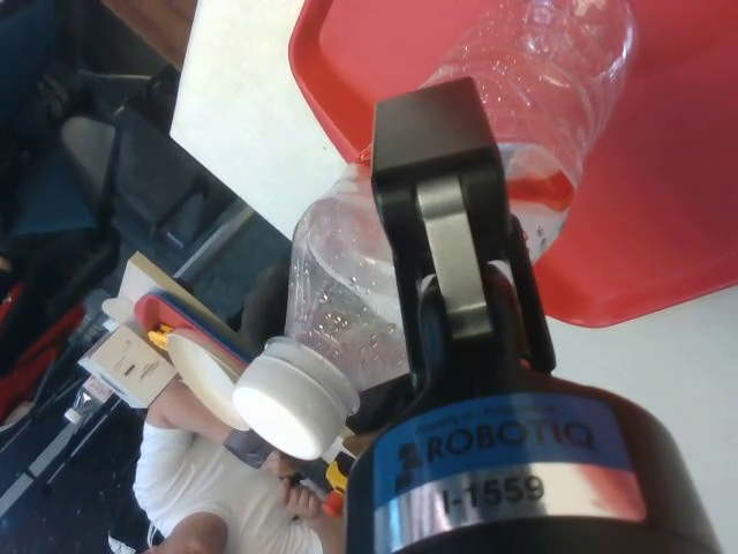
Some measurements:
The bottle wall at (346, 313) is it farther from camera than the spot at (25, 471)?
no
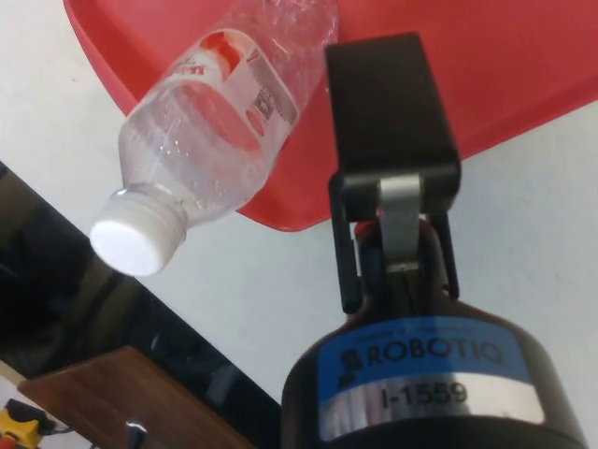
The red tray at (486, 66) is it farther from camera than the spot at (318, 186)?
no
